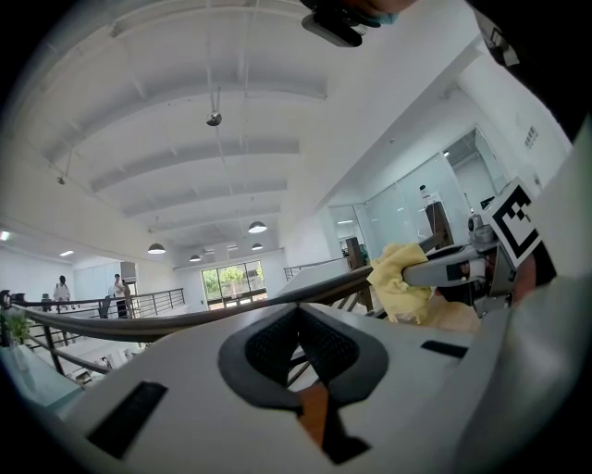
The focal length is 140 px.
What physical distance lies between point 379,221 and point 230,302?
6144 millimetres

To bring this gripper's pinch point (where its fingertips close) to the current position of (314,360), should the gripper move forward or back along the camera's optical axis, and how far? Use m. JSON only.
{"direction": "back", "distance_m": 0.031}

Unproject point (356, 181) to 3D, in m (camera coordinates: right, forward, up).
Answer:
(1.776, 3.763, 1.577)

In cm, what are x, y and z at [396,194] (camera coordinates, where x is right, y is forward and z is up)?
(246.3, 292.8, 100.0)

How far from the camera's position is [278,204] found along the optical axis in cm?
523.5

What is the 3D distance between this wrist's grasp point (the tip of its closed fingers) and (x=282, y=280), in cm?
562.7

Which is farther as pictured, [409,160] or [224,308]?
[409,160]

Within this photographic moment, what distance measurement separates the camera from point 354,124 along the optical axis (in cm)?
146.5

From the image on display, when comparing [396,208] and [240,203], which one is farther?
[240,203]

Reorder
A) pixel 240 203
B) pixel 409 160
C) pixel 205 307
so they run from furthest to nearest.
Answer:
pixel 205 307
pixel 240 203
pixel 409 160

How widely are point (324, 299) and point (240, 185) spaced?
408.4 cm

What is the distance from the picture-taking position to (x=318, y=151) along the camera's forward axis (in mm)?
2401

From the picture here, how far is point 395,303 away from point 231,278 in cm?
613.1

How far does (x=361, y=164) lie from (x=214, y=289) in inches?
256.84

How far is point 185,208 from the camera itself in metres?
3.572

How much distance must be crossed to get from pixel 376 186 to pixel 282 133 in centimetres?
270.9

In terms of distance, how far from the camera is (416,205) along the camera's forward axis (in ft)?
8.232

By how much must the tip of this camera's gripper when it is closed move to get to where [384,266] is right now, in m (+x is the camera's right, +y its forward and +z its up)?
(0.117, 0.066, 0.010)

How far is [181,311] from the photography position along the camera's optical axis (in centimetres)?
425.4

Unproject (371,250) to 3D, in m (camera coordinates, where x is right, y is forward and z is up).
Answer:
(2.135, 3.664, -0.423)

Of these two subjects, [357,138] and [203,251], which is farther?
[203,251]

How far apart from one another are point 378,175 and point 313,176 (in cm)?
185.1

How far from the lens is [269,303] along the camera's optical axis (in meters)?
0.404

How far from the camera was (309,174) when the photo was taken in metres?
2.952

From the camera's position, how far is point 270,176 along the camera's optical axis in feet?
12.487

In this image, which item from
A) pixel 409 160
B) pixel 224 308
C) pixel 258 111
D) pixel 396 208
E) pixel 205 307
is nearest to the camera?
pixel 224 308

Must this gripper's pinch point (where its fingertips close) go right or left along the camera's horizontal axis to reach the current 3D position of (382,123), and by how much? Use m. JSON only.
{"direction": "right", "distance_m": 0.926}
